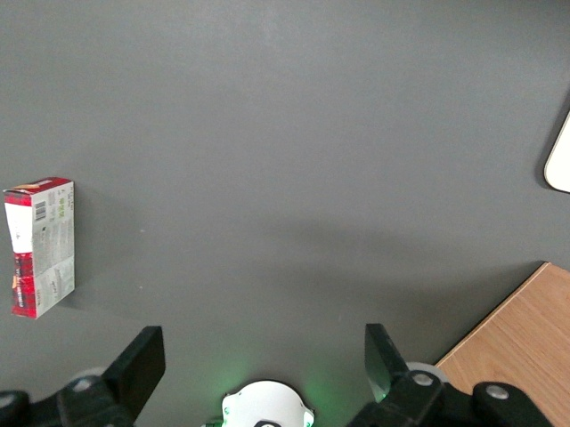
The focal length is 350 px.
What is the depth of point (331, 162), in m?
0.559
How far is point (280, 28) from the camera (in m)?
0.505
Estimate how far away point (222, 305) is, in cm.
64.5
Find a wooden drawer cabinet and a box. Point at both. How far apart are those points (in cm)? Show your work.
Wooden drawer cabinet: at (521, 342), depth: about 53.0 cm
Box: at (40, 246), depth: about 53.6 cm
Offset across the image: about 76.2 cm
Depth offset = 53.6 - 53.0 = 0.6 cm
Distance = sqrt(offset across the image^2 + depth offset^2) = sqrt(76.2^2 + 0.6^2) = 76.2 cm
